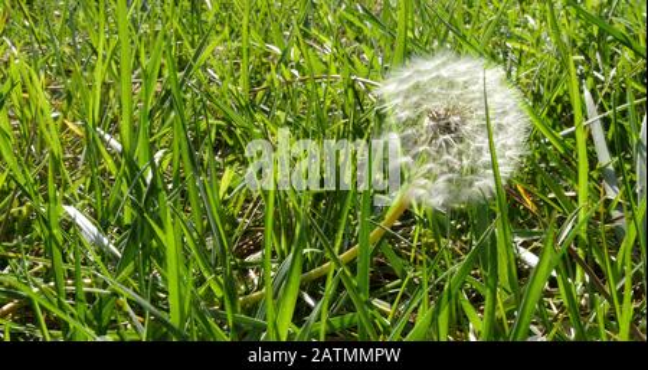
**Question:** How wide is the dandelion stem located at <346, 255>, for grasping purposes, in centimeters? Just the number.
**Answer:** 0.3

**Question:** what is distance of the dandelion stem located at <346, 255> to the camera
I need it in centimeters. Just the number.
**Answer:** 46.0

